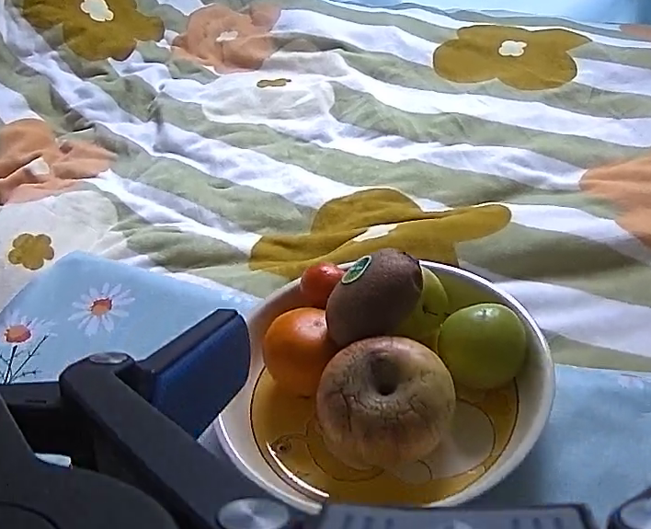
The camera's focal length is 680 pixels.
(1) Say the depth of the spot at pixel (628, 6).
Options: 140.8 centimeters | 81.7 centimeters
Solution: 140.8 centimeters
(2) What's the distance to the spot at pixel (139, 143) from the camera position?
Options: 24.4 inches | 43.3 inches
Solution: 43.3 inches
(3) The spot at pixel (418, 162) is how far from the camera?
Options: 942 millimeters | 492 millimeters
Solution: 942 millimeters
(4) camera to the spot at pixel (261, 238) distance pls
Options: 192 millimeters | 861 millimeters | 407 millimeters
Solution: 861 millimeters
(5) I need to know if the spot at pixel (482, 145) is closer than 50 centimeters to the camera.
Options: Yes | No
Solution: No
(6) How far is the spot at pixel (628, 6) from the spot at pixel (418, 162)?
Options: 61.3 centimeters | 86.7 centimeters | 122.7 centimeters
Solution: 86.7 centimeters
